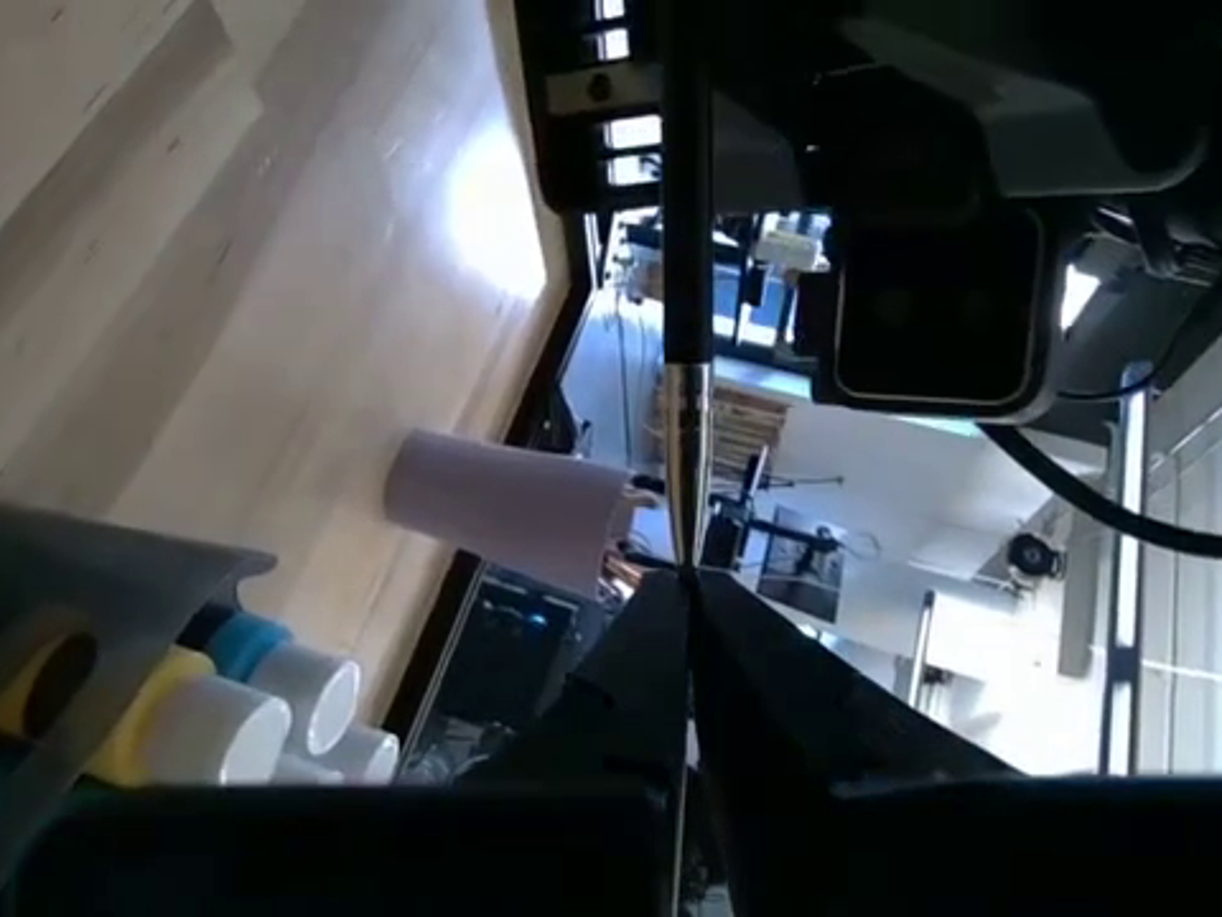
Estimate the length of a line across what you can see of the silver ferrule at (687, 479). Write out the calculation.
Actual size ≈ 2.4 cm
Opposite edges: (687, 365), (687, 564)
Apparent size = 564 − 365 = 199 px
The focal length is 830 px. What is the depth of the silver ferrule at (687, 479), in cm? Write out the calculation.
Distance = focal length × actual size ÷ apparent size = 830 × 2.4 ÷ 199 = 10.0 cm
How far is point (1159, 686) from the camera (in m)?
3.680
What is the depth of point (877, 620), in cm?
446.0
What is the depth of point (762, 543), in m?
3.465
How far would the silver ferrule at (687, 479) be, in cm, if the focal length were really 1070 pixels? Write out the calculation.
Distance = focal length × actual size ÷ apparent size = 1070 × 2.4 ÷ 199 = 12.9 cm
